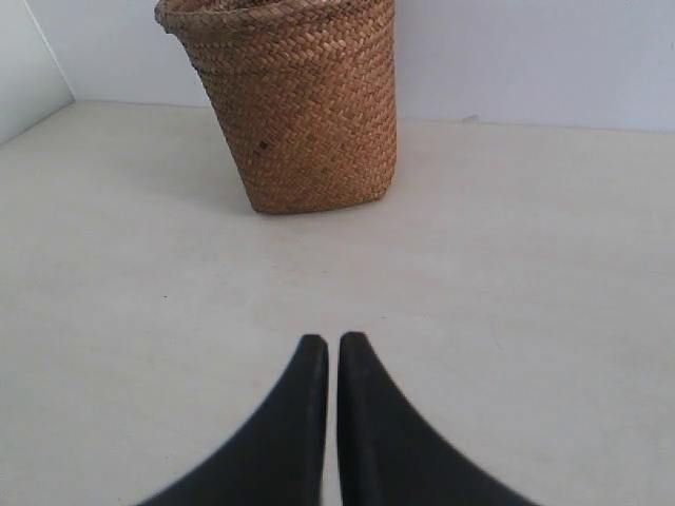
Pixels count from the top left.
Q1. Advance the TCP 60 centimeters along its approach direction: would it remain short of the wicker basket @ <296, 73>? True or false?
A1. False.

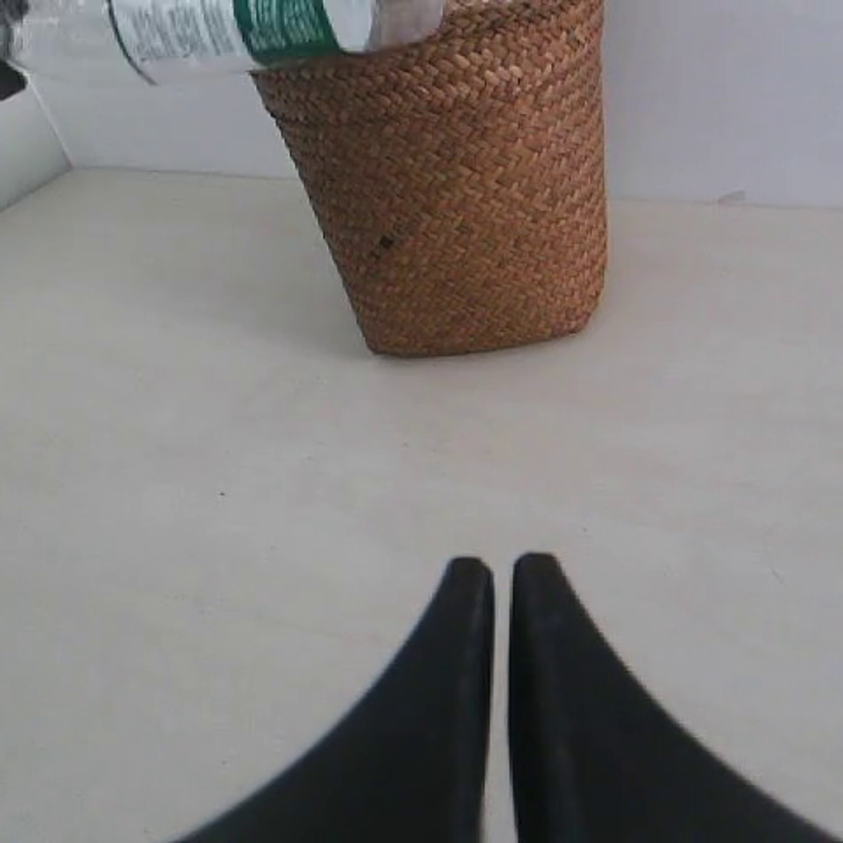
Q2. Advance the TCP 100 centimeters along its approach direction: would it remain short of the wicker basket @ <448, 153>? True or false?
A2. False.

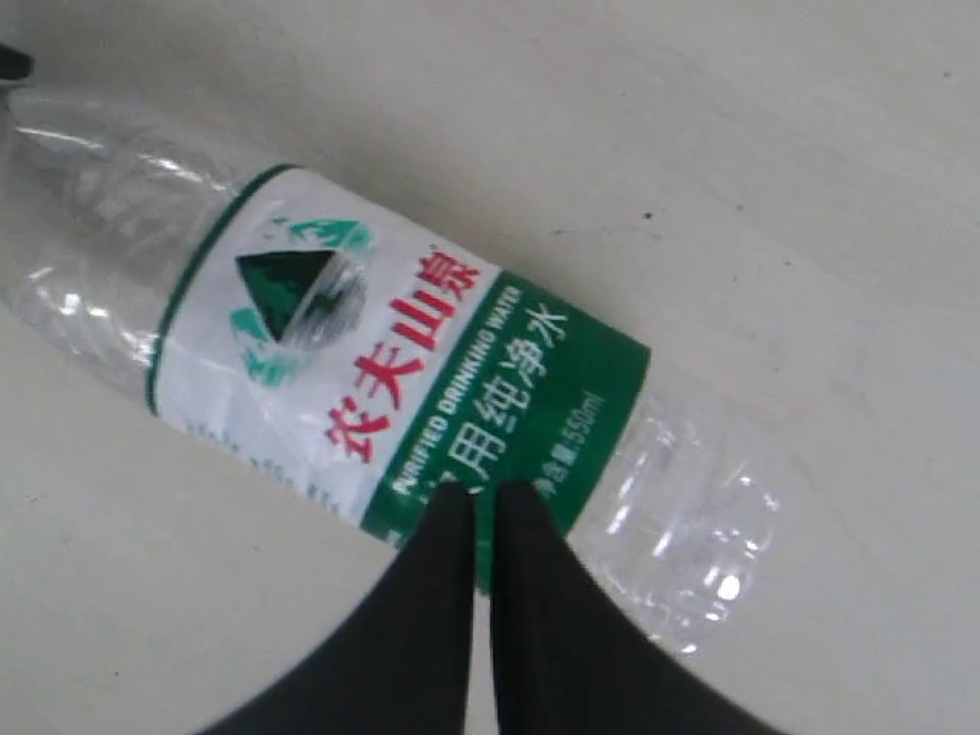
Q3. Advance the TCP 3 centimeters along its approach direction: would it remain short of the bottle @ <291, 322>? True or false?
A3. True.

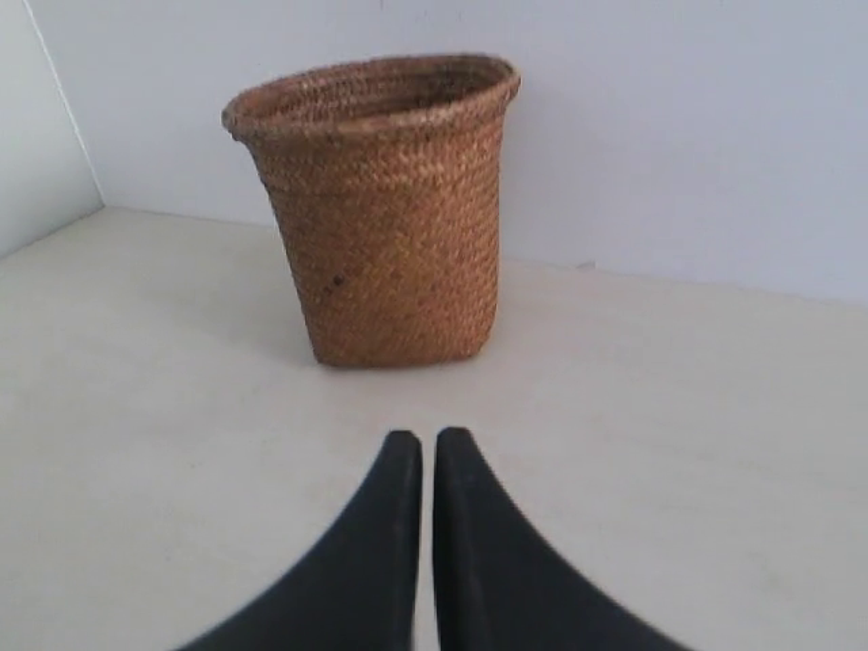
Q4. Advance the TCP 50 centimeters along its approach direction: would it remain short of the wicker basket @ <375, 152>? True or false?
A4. False.

